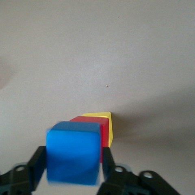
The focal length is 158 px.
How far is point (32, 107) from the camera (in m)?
0.324
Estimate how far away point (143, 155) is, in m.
0.273
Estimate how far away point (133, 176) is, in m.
0.114
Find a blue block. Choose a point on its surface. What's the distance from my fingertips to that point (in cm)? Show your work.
Where the fingertips would meet: at (75, 155), depth ≈ 16.4 cm
Blue block: at (73, 153), depth ≈ 13.5 cm
Forward = object depth - fingertip depth = 13.5 - 16.4 = -2.9 cm
Right of the fingertips ≈ 0.0 cm
Down from the fingertips ≈ -1.2 cm
Distance = √(forward² + right² + down²) = √((-2.9)² + 0.0² + (-1.2)²) = 3.1 cm
